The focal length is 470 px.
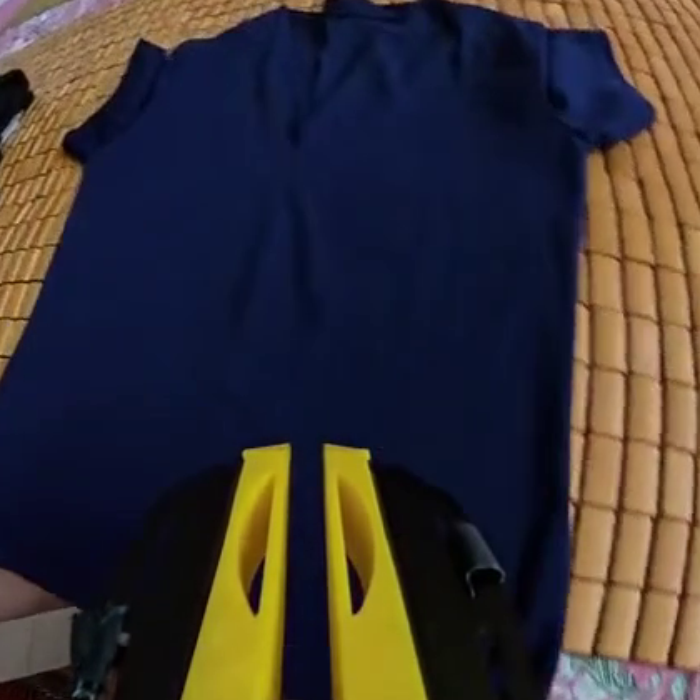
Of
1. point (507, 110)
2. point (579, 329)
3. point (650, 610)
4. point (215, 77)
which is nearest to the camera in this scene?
point (650, 610)

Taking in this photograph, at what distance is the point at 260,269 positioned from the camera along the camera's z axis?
36.5 centimetres

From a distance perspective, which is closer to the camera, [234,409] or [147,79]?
[234,409]

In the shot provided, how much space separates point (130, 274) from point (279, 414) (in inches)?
8.07

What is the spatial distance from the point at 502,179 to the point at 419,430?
0.695 ft

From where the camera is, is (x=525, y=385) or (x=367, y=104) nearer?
(x=525, y=385)

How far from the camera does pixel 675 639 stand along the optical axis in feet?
0.673

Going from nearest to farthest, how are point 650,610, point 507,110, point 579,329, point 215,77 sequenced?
point 650,610 → point 579,329 → point 507,110 → point 215,77

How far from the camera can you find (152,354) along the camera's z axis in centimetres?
35.4

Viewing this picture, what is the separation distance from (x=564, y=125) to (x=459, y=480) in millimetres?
300

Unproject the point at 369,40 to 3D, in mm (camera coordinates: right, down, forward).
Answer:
(26, -337, 460)

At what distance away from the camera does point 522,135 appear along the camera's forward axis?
36.4 centimetres

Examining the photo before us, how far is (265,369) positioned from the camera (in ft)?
1.073

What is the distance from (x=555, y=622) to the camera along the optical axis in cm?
22.3

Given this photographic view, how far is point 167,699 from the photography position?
0.050 m

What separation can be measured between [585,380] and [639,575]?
0.408 ft

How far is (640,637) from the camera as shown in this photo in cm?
21.1

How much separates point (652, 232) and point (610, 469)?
0.186m

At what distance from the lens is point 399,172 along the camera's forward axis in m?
0.379

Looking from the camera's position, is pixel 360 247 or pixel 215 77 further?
pixel 215 77

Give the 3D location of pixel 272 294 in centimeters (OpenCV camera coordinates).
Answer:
(-5.8, -4.3, 35.2)

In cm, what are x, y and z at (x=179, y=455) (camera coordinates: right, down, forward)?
(-12.2, 7.3, 31.2)

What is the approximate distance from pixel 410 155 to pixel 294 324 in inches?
7.02
